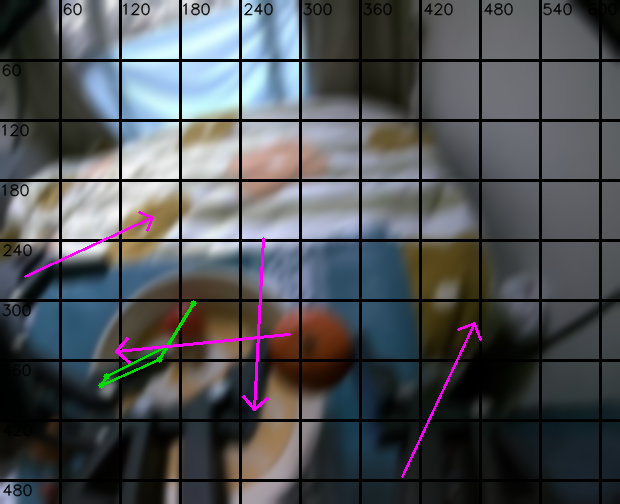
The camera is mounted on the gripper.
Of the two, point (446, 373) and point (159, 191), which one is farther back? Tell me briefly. That would be point (159, 191).
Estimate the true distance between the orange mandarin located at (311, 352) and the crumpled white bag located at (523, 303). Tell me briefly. It's about 62.6 cm.
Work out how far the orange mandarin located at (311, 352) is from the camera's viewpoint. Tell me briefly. It's 9.4 cm away.
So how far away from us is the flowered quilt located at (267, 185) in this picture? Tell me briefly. Depth: 64.5 cm.
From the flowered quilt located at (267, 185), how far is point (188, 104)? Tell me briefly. The distance is about 103.1 cm.
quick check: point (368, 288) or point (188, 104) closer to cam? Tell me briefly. Point (368, 288) sits closer.
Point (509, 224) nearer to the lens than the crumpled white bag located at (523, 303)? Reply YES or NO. NO.
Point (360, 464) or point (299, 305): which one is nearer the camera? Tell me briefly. point (360, 464)
